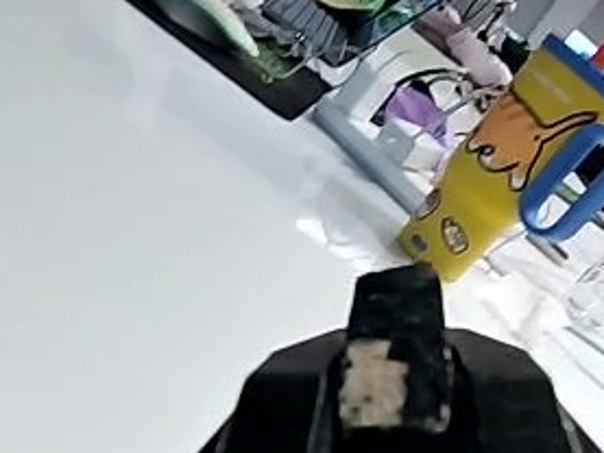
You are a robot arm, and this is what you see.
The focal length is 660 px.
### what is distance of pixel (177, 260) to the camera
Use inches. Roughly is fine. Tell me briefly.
From the viewpoint of this photo, pixel (177, 260) is 13 in away.

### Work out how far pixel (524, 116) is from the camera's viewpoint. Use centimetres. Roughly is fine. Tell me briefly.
The estimated depth of pixel (524, 116) from the camera is 50 cm.

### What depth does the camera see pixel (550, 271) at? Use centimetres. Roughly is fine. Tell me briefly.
The depth of pixel (550, 271) is 81 cm.

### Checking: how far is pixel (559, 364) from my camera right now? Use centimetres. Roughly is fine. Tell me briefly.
The distance from the camera to pixel (559, 364) is 55 cm.

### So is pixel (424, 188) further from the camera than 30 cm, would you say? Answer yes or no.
yes

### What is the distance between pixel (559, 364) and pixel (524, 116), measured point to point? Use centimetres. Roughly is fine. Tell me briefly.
The actual distance between pixel (559, 364) and pixel (524, 116) is close to 22 cm.

